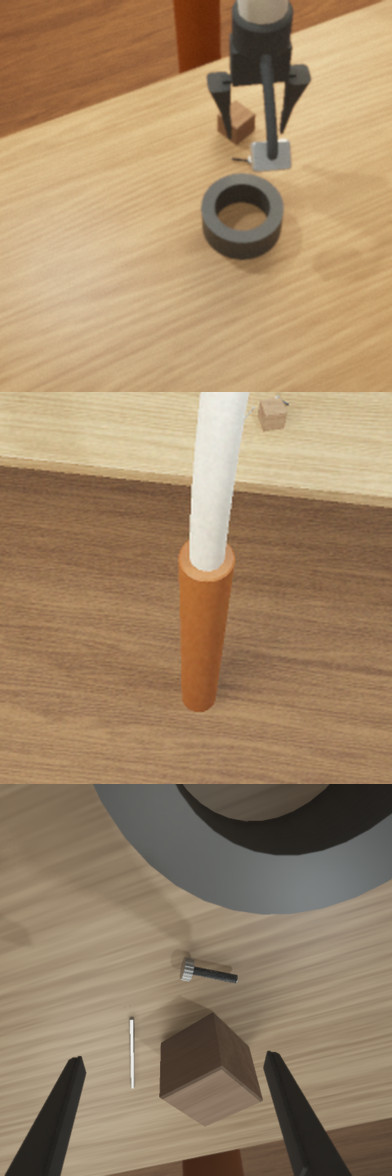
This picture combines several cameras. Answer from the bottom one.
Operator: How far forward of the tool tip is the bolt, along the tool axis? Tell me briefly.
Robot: About 5.0 centimetres.
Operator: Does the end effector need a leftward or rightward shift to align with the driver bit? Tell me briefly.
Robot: Left, judging by the image.
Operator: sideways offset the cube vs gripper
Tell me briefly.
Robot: About 1.6 centimetres to the right.
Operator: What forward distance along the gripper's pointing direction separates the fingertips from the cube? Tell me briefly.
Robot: Approx. 2.2 centimetres.
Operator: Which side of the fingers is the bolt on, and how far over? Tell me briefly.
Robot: Probably 0.9 centimetres to the right.
